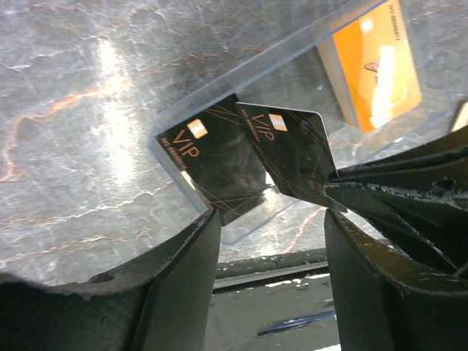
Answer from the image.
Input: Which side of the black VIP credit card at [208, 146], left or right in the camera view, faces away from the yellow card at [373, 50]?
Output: Left.
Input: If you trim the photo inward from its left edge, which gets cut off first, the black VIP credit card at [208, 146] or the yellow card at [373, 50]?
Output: The black VIP credit card.
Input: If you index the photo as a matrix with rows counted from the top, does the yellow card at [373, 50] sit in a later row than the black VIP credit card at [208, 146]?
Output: No.
